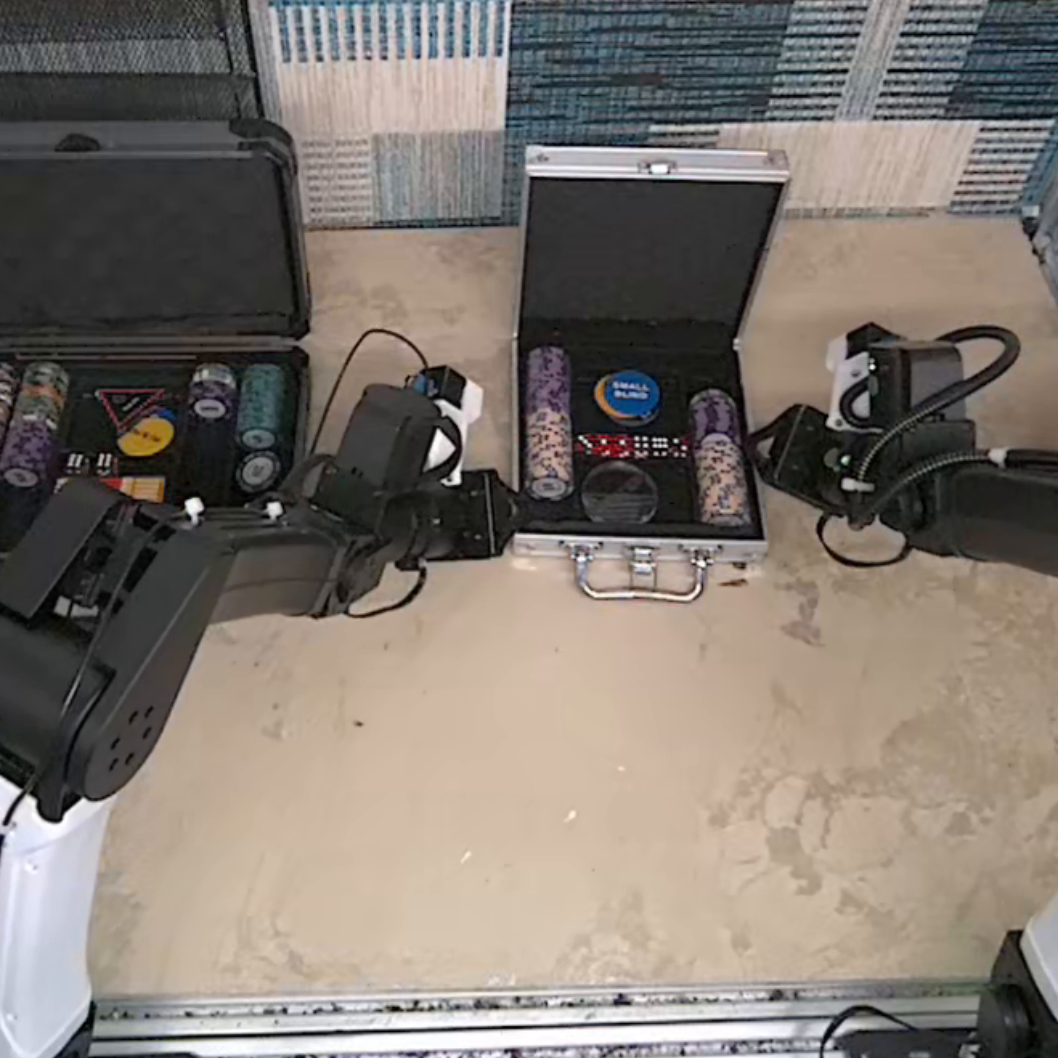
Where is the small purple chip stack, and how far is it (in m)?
(211, 394), 1.058 m
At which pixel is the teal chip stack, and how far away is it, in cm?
(265, 387), 105.9 cm
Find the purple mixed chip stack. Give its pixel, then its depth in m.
(28, 447), 1.021 m
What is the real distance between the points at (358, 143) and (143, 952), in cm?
72.3
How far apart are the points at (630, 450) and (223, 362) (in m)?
0.36
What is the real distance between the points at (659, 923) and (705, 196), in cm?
54.3
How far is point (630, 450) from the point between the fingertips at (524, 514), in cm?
11.6
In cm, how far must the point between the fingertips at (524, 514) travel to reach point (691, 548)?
13.5
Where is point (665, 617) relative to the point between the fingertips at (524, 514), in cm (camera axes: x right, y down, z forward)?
11.0, 7.8, -2.6
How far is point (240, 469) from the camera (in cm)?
102.7
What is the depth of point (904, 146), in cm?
121.0
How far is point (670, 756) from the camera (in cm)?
89.8
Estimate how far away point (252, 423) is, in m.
1.04
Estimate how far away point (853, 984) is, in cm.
82.0
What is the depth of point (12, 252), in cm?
99.9
